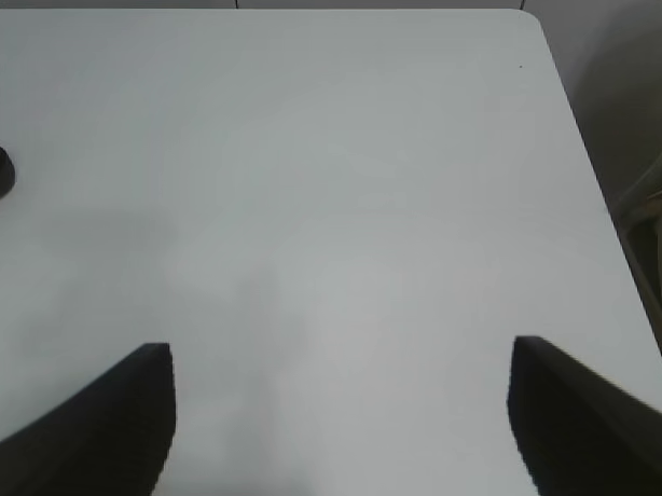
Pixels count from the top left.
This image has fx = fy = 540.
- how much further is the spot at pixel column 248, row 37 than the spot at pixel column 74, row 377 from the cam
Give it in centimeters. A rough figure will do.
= 20
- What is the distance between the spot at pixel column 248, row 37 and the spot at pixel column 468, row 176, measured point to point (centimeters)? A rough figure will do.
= 27
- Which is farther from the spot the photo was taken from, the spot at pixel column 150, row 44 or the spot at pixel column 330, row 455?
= spot at pixel column 150, row 44
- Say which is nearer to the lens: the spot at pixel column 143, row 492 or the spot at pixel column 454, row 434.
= spot at pixel column 143, row 492
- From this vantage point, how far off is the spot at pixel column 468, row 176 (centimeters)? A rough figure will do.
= 46
